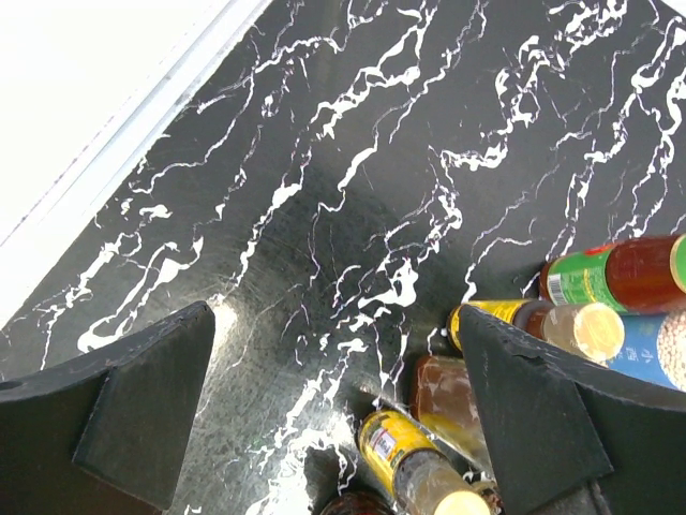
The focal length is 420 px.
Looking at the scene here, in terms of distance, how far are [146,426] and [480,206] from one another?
13.05 inches

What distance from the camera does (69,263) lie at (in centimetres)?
31.6

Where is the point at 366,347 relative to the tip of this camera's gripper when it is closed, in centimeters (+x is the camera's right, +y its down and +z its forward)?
(1.9, 5.0, 18.8)

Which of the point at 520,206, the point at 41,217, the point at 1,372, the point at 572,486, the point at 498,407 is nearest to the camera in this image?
the point at 572,486

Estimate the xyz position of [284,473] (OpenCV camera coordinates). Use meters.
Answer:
(-0.045, 0.161, 0.315)

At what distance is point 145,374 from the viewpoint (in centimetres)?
9.6

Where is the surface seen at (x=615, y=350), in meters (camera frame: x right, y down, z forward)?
(0.133, 0.043, 0.202)

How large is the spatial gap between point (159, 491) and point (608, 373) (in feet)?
0.36

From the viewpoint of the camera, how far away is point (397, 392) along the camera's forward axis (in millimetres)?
336

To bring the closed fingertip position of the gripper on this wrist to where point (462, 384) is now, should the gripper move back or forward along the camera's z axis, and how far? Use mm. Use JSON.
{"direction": "forward", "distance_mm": 101}

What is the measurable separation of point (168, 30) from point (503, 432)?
1.314ft

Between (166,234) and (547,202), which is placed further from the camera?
(547,202)

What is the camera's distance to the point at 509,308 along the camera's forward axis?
0.858ft

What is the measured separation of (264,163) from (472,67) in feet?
0.71

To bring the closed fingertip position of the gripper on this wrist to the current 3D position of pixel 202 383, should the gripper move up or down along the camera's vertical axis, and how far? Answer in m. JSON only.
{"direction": "down", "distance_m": 0.021}

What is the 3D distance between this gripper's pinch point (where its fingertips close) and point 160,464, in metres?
0.07

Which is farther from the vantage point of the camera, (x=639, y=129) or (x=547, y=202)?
(x=639, y=129)

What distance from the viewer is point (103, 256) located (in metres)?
0.32

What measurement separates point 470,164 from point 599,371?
312mm

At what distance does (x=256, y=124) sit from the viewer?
35.3 centimetres

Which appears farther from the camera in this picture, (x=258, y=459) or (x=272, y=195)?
(x=272, y=195)

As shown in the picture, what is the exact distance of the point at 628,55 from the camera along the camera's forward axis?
41.8 centimetres

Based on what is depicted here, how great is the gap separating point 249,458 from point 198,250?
164 mm

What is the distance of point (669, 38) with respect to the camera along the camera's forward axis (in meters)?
0.43

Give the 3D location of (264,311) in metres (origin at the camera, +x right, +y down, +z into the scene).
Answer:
(-0.063, 0.040, 0.331)

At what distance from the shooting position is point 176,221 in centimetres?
33.2

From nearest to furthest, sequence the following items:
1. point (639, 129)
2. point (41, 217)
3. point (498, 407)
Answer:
point (498, 407)
point (41, 217)
point (639, 129)
